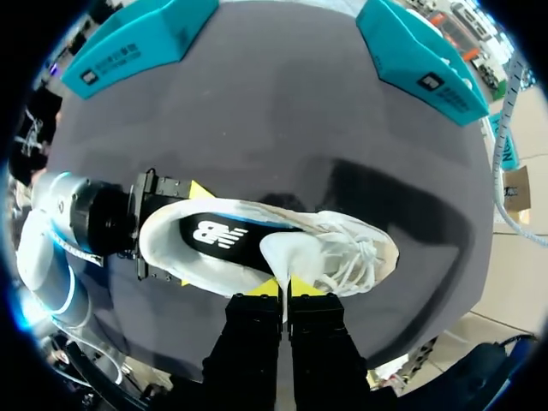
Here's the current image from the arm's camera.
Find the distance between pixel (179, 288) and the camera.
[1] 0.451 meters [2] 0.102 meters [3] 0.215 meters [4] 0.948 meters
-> [3]
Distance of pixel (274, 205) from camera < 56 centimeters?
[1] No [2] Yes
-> [2]
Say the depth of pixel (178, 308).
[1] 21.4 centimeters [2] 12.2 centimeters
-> [1]
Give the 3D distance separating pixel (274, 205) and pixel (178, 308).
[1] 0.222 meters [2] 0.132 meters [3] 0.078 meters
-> [1]
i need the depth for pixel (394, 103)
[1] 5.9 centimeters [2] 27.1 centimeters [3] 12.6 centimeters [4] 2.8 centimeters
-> [2]
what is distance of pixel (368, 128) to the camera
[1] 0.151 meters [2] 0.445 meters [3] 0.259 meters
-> [3]
